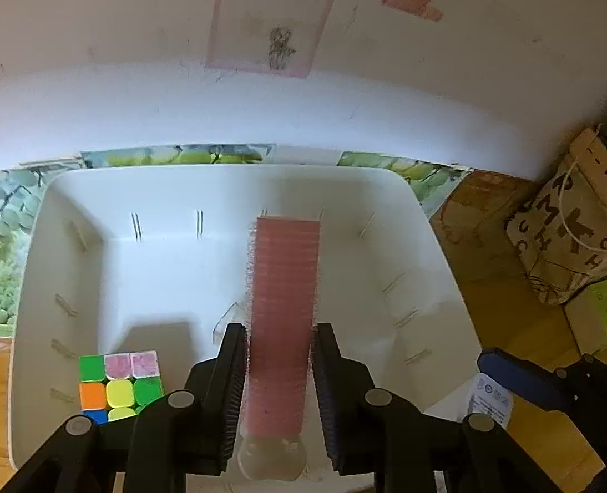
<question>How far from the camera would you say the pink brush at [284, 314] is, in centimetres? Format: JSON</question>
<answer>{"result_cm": 10.8}</answer>
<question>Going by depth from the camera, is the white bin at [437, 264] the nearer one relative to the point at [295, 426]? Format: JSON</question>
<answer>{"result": false}</answer>
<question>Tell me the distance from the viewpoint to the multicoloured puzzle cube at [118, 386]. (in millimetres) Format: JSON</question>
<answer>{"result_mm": 172}</answer>
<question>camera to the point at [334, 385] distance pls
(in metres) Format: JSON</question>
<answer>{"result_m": 0.084}</answer>
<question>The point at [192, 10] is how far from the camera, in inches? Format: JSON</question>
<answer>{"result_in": 6.2}</answer>
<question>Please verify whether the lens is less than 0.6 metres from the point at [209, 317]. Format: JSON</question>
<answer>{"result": true}</answer>
